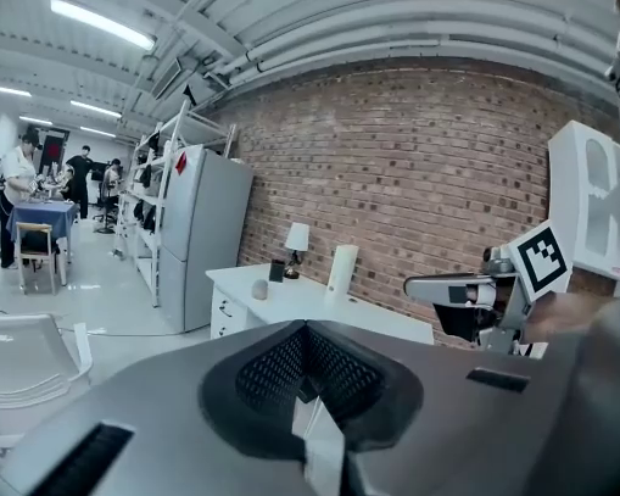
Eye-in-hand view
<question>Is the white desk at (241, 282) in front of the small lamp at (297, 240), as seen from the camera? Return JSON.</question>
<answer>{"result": true}</answer>
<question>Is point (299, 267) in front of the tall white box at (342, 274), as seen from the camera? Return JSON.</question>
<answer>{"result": false}</answer>
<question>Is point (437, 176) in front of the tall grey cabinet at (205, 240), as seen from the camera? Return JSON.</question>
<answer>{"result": true}</answer>
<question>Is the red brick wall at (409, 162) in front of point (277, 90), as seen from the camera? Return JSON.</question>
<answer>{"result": true}</answer>
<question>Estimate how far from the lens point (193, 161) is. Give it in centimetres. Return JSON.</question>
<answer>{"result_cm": 110.7}</answer>
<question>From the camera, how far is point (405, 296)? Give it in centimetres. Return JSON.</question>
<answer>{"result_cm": 103.9}</answer>
